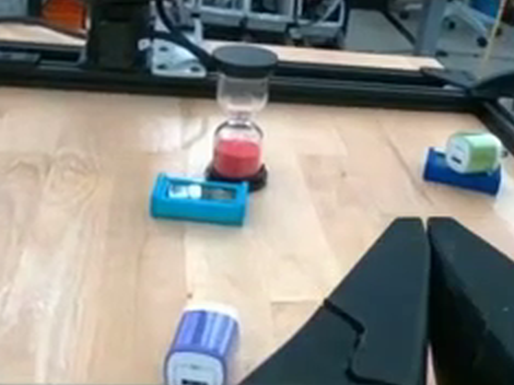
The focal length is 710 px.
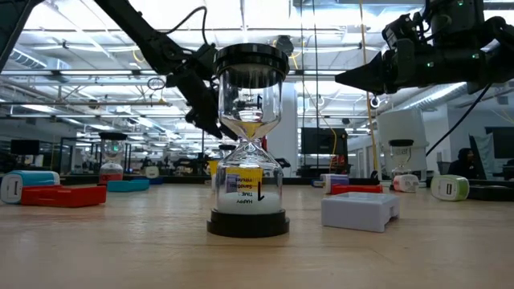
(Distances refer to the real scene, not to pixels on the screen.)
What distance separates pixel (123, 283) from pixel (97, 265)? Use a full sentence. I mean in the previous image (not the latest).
The real-world distance between pixel (123, 283) and pixel (97, 265) is approximately 2.3 centimetres.
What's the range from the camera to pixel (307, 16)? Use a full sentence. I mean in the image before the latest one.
Pixel (307, 16) is at a depth of 216.0 centimetres.
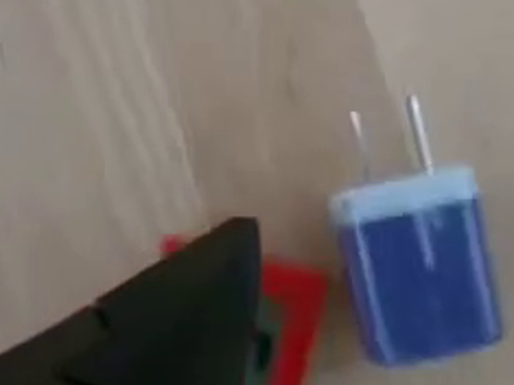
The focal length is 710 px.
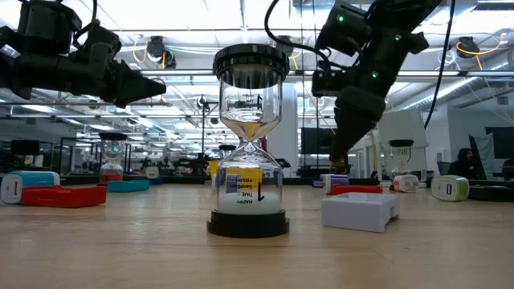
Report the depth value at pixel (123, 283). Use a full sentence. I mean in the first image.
The estimated depth of pixel (123, 283) from the camera is 42.5 centimetres.
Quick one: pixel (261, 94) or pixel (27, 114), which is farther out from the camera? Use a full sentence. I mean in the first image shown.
Of pixel (27, 114) and pixel (261, 94), the more remote from the camera is pixel (27, 114).
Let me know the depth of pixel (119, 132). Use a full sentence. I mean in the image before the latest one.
Pixel (119, 132) appears at a camera distance of 16.8 centimetres.
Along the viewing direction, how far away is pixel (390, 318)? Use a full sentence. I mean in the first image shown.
Pixel (390, 318) has a depth from the camera of 7.2 centimetres.
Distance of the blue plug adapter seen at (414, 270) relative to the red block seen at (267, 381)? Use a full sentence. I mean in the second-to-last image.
The distance from the red block seen at (267, 381) to the blue plug adapter seen at (414, 270) is 4.0 centimetres.
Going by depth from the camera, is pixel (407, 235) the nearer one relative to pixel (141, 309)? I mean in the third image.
No
